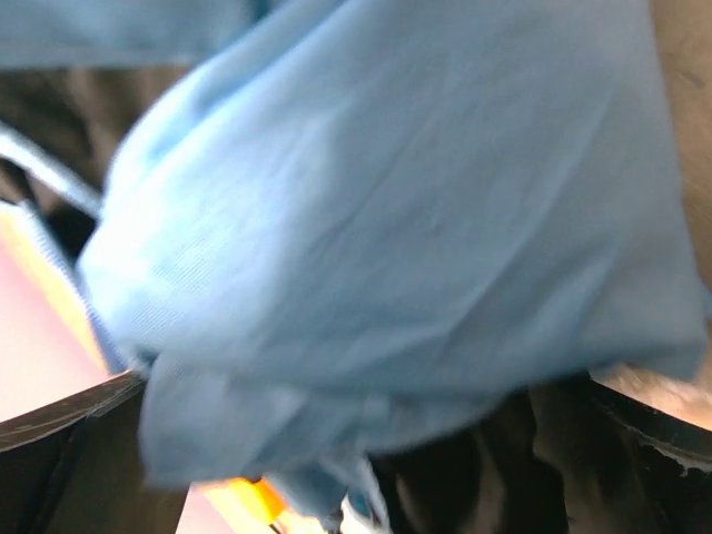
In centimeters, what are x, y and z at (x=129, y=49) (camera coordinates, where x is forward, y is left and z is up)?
(13.3, 6.1, 5.9)

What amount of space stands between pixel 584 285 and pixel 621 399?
26mm

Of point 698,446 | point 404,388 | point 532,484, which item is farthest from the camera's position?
point 532,484

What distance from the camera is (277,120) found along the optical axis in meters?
0.082

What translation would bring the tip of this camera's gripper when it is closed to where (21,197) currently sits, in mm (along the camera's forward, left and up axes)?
(9, 108, 47)

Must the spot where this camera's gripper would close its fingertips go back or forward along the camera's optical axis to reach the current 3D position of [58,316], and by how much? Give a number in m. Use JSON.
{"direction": "forward", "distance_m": 0.593}

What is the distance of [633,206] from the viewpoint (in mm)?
87

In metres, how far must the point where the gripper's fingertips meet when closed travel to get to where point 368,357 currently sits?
0.064

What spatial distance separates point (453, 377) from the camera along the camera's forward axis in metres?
0.087

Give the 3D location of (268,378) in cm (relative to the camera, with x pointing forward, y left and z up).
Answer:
(8.7, 1.6, -2.0)

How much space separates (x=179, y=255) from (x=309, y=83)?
3.8cm

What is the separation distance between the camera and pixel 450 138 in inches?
3.25

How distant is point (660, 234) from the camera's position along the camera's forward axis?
8.9cm

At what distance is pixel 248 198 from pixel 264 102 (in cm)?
1.6

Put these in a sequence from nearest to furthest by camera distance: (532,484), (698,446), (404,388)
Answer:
(698,446)
(404,388)
(532,484)

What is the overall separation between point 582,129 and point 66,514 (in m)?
0.109

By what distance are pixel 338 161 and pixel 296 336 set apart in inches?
1.22

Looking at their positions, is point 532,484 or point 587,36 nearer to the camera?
point 587,36

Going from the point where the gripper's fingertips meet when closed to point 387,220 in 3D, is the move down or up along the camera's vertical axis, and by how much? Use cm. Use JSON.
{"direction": "up", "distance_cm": 3.3}

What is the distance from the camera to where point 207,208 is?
0.281ft

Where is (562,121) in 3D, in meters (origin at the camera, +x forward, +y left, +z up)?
(0.083, -0.037, 0.026)

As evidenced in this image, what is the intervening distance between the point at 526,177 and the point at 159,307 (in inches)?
2.75

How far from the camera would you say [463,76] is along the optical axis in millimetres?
82

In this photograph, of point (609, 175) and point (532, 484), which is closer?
point (609, 175)

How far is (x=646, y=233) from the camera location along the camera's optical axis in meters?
0.088

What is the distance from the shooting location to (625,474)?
0.073m

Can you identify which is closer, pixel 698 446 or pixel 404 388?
pixel 698 446
